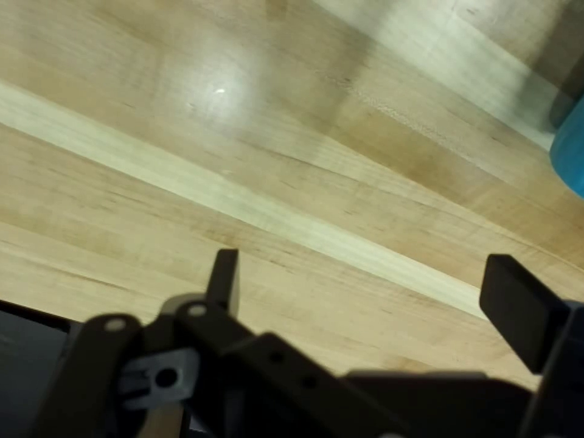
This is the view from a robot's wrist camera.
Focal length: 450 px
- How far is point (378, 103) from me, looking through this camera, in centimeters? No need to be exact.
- 22 cm
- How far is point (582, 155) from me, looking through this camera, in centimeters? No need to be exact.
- 20 cm
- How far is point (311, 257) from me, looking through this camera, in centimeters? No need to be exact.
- 30 cm
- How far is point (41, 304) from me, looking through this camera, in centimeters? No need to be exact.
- 35 cm
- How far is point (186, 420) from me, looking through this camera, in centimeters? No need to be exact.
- 239 cm
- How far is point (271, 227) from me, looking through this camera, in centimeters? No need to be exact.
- 28 cm
